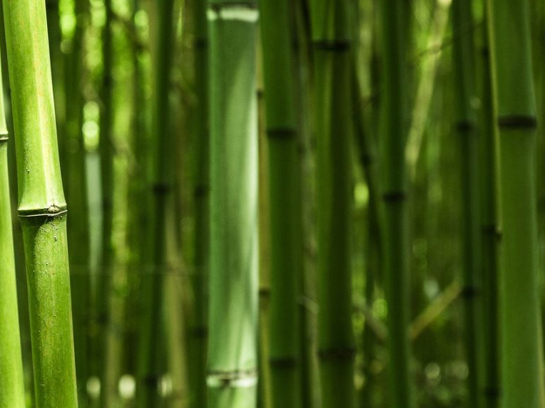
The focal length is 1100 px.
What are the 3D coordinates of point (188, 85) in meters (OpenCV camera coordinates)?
(-0.14, -0.20, 1.84)

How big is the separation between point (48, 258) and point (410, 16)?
1.76 meters

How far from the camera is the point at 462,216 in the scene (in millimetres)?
1578

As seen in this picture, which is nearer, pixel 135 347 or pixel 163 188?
pixel 163 188

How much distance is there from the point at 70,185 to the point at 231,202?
123cm

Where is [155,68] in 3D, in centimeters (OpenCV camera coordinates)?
(-14, -16, 131)

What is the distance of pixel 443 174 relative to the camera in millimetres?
3534

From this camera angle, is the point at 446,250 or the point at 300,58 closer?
the point at 300,58

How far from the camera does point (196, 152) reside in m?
1.38

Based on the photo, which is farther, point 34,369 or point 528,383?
point 528,383

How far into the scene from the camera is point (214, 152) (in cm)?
73

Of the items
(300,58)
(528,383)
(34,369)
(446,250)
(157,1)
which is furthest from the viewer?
(446,250)

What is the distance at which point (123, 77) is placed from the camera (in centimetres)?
410

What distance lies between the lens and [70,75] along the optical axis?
1750 millimetres

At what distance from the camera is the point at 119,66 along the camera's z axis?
399 centimetres

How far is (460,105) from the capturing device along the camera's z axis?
155 cm

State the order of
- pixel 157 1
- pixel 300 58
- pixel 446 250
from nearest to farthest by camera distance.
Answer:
pixel 300 58
pixel 157 1
pixel 446 250

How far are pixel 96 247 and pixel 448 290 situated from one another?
3.85 ft

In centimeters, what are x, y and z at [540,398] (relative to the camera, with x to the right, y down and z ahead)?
(20, 15, 85)

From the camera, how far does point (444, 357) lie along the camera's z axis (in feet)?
12.0

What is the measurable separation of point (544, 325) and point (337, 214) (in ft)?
5.51

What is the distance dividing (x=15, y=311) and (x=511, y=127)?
419 mm

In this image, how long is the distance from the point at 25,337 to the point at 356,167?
1212 mm
